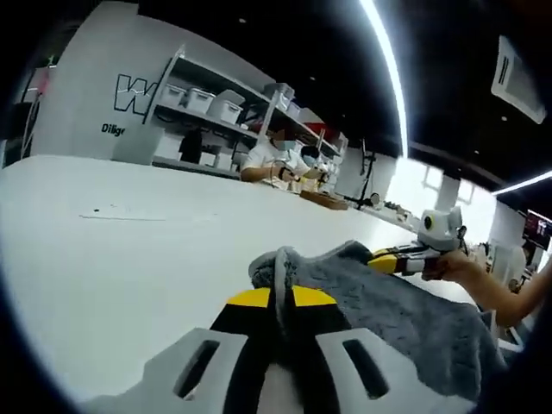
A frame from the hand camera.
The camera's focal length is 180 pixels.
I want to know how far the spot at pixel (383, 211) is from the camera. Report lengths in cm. 295.8 cm
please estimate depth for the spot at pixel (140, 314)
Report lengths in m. 0.084 m
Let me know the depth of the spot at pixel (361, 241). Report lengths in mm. 508 mm
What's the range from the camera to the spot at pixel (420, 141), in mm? 3617 mm
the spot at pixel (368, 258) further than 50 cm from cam no
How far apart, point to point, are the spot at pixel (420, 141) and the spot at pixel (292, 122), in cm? 371.8 cm
